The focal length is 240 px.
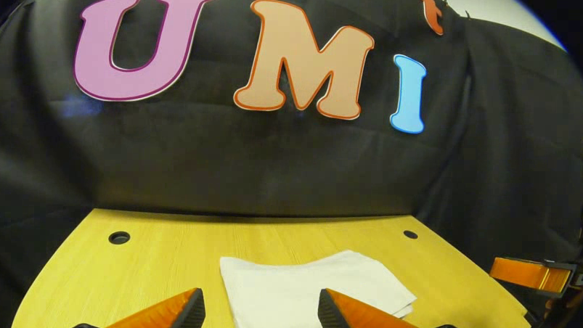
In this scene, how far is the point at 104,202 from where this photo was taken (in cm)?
43.6

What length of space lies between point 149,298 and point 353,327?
347mm

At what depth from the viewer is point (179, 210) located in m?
0.52

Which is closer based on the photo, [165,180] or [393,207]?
[165,180]

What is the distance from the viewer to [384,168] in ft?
2.21

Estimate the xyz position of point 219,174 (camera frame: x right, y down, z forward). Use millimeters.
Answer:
(-164, 25, 511)

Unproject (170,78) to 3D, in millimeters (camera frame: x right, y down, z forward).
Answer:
(-224, -198, 379)

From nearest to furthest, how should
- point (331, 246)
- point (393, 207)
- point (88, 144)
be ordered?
point (88, 144)
point (331, 246)
point (393, 207)

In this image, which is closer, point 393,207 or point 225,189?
point 225,189

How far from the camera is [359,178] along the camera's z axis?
65.6 cm

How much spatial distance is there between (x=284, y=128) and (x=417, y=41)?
537 mm

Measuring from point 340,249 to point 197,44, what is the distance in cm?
61.9

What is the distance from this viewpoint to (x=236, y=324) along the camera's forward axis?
247mm

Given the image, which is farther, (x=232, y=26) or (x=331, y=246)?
(x=331, y=246)

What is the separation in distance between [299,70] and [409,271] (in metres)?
0.60

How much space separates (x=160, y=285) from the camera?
0.974 feet

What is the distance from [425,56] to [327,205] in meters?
0.62

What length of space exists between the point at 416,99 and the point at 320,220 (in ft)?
1.70

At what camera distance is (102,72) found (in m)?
0.31

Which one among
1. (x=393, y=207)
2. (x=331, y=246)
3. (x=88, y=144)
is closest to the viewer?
(x=88, y=144)

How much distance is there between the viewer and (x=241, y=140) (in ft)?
1.62

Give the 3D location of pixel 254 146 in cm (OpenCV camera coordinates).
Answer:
(-8.2, -4.4, 51.3)

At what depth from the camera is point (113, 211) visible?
0.47 metres
